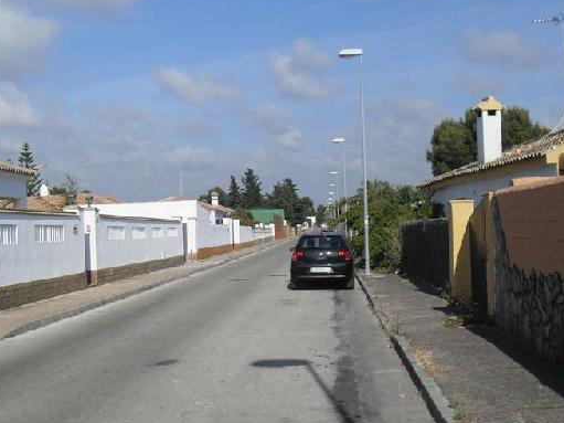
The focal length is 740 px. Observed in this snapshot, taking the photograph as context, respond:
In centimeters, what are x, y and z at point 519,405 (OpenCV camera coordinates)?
(210, 172, 659)

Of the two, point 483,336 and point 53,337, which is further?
point 53,337

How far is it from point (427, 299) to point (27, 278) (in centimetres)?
904

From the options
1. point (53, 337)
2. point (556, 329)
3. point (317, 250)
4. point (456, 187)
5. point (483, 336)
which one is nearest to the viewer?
point (556, 329)

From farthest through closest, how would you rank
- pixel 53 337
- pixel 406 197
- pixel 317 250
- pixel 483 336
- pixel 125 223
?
pixel 406 197 → pixel 125 223 → pixel 317 250 → pixel 53 337 → pixel 483 336

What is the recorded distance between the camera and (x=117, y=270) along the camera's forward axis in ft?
80.5

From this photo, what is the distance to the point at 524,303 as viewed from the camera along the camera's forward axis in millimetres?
9492

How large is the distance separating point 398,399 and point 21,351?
242 inches

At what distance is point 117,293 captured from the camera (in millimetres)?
19750

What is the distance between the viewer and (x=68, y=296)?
1882cm

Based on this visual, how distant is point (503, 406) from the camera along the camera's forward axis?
659cm

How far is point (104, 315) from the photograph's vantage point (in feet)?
51.8

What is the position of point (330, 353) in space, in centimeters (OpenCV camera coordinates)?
(68, 200, 1043)

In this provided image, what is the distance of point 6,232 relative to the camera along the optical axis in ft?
52.2

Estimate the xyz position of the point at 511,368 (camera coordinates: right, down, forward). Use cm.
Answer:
(253, 173, 821)

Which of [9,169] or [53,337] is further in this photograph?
[9,169]

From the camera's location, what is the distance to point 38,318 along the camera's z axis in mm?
14120

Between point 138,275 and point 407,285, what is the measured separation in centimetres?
1108

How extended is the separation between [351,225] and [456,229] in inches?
657

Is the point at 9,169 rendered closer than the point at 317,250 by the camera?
No

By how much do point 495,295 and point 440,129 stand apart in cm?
4922

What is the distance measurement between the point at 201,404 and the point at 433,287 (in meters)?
12.1

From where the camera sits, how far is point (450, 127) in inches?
2263
